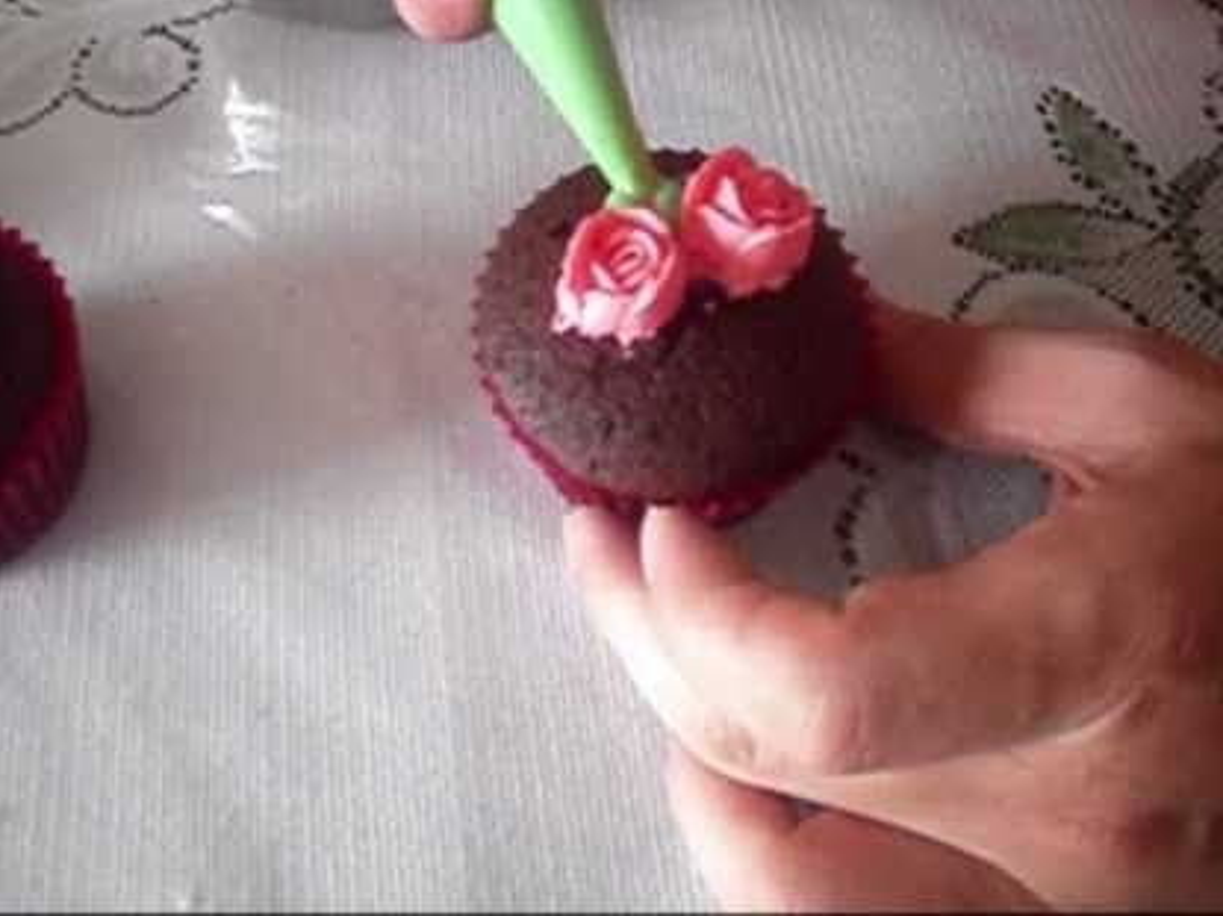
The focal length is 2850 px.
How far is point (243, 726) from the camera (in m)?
0.49
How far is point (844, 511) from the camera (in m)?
0.51
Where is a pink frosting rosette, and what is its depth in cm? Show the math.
Position in the image: (747, 225)
Opposite edges: (708, 160), (782, 287)
Apparent span = sqrt((782 - 708)**2 + (287 - 160)**2) = 147 px
True span ~ 2.5 cm
Depth = focal length * true span / apparent span = 2850 * 2.5 / 147 = 48.5 cm
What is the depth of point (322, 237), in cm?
55.4
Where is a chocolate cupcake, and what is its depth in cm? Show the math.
Position in the image: (673, 337)
Opposite edges: (475, 343), (867, 334)
Apparent span = sqrt((867 - 475)**2 + (343 - 334)**2) = 392 px
True span ~ 6.7 cm
Depth = focal length * true span / apparent span = 2850 * 6.7 / 392 = 48.7 cm
